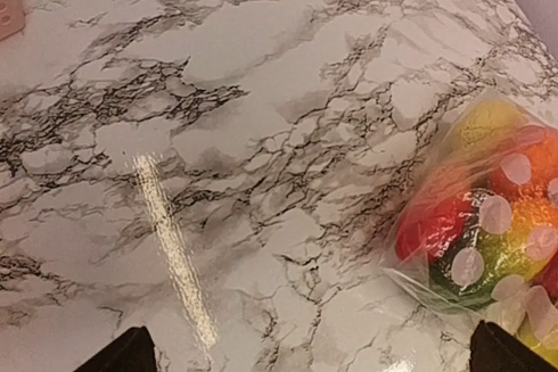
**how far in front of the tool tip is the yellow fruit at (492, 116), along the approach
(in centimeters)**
roughly 23.7 cm

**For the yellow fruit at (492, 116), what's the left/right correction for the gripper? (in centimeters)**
right: 16.1 cm

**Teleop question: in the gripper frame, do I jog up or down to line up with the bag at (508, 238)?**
down

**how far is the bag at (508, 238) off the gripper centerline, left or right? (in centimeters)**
right: 13.1 cm

